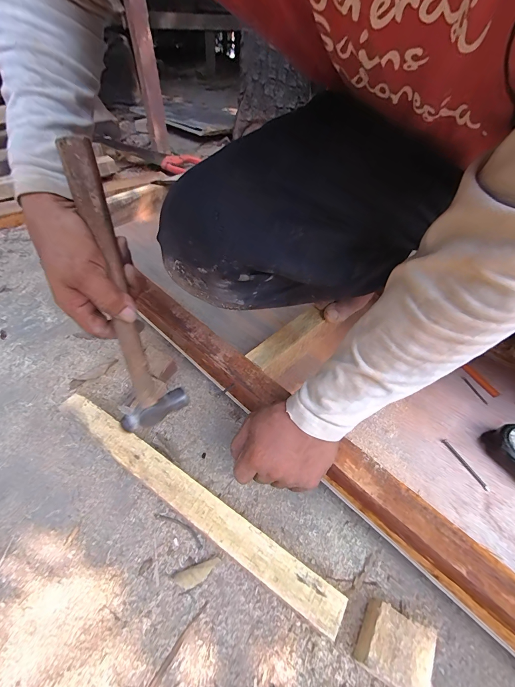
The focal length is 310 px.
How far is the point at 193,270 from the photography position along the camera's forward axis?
0.769ft

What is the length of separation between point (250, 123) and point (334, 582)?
1.396 metres

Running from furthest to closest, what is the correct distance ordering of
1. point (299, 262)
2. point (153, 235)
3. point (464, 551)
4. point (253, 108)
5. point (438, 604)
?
1. point (253, 108)
2. point (153, 235)
3. point (438, 604)
4. point (464, 551)
5. point (299, 262)

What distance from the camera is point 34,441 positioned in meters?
0.464

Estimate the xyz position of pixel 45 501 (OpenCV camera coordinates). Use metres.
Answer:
(-0.284, 0.210, 0.412)

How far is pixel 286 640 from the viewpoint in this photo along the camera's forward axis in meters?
0.328

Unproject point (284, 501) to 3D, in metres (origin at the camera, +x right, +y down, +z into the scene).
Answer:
(0.037, 0.216, 0.421)

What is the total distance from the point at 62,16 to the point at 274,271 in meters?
0.286

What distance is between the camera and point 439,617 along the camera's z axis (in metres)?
0.347

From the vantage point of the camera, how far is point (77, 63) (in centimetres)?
28.1

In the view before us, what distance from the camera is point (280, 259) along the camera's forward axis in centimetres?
24.3

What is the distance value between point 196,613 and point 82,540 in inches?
6.47

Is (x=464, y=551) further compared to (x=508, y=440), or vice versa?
(x=508, y=440)

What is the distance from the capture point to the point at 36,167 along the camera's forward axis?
0.261 m

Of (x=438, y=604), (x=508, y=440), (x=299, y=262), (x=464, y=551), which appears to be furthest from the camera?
(x=508, y=440)

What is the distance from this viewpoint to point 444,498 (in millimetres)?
384

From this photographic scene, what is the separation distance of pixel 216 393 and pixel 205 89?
250.1 cm

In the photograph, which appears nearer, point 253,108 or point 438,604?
point 438,604

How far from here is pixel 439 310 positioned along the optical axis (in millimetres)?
215

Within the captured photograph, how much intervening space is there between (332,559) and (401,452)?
0.161m

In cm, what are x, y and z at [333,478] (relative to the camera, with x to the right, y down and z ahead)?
(9.3, 16.4, 37.4)

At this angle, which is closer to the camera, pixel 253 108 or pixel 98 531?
pixel 98 531

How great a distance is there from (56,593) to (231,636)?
0.204 meters
